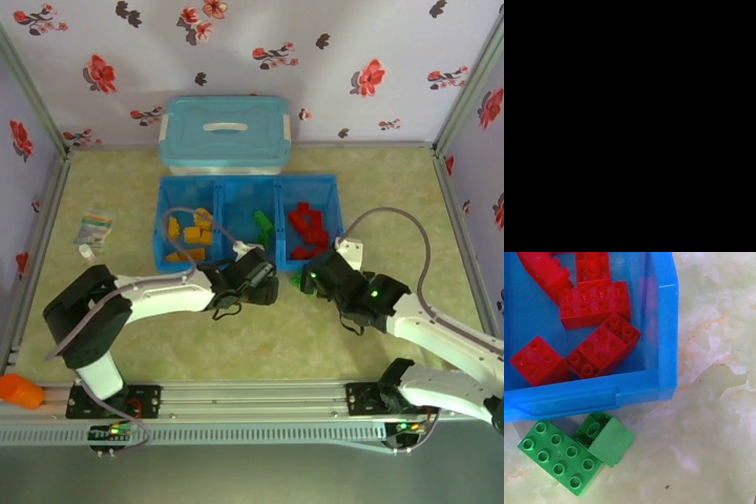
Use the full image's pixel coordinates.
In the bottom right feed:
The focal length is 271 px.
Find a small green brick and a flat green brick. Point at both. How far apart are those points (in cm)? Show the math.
Small green brick: at (608, 438), depth ≈ 20.3 cm
Flat green brick: at (559, 456), depth ≈ 20.9 cm
Gap across the image ≈ 4.1 cm
Depth gap = 20.9 - 20.3 = 0.6 cm
Total distance = √(gap across the image² + depth gap²) = √(4.1² + 0.6²) = 4.1 cm
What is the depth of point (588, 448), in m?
0.197
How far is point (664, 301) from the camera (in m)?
0.143
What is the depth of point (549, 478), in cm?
22.4
